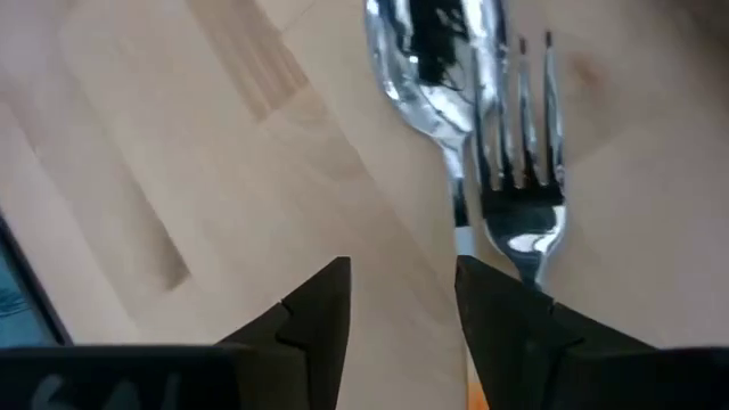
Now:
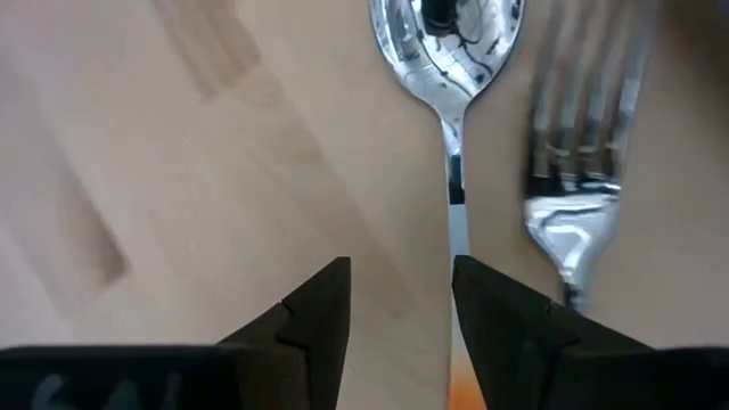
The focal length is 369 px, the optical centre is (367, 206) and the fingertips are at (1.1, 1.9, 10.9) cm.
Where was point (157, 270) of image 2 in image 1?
[213, 275]
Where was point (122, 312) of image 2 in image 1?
[184, 314]
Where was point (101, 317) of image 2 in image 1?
[165, 319]
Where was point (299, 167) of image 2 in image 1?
[341, 181]
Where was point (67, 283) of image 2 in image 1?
[134, 287]
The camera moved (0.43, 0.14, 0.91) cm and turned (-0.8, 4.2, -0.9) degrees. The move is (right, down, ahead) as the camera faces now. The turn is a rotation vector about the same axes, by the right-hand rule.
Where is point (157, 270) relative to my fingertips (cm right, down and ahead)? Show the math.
Same point in image 1: (213, 275)
Lens distortion: small
Without the rotation = (213, 275) rotated by (0.8, -4.2, 0.9) degrees = (180, 269)
Parallax in x = 180 - 157 = 23 px
Pixels from centre = 180 - 367 = -187 px
Depth = (focal length · move right - pixels from centre · move ahead) / parallax = (369 · 0.43 - (-187) · 0.91) / 23 = (158.67 - (-170.17)) / 23 = 328.84 / 23 = 14.3 cm
Right of the camera = (x - centre x) · depth / focal length = (157 - 367) · 14.3 / 369 = -8.1 cm
Down from the camera = (y - centre y) · depth / focal length = (270 - 206) · 14.3 / 369 = 2.5 cm
From the fingertips = (right, down, depth) - fingertips = (-8.1, 2.5, 14.3) - (1.1, 1.9, 10.9) = (-9.2, 0.6, 3.4) cm
Between the fingers? no
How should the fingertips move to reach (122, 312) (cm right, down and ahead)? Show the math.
Same point in image 1: (184, 314)
Lens distortion: small
Without the rotation = (184, 314) rotated by (0.8, -4.2, 0.9) degrees = (148, 309)
Parallax in x = 148 - 122 = 26 px
Pixels from centre = 148 - 367 = -219 px
Depth = (focal length · move right - pixels from centre · move ahead) / parallax = (369 · 0.43 - (-219) · 0.91) / 26 = (158.67 - (-199.29)) / 26 = 357.96 / 26 = 13.8 cm
Right of the camera = (x - centre x) · depth / focal length = (122 - 367) · 13.8 / 369 = -9.2 cm
Down from the camera = (y - centre y) · depth / focal length = (312 - 206) · 13.8 / 369 = 4.0 cm
From the fingertips = (right, down, depth) - fingertips = (-9.2, 4.0, 13.8) - (1.1, 1.9, 10.9) = (-10.3, 2.1, 2.9) cm
Between the fingers? no
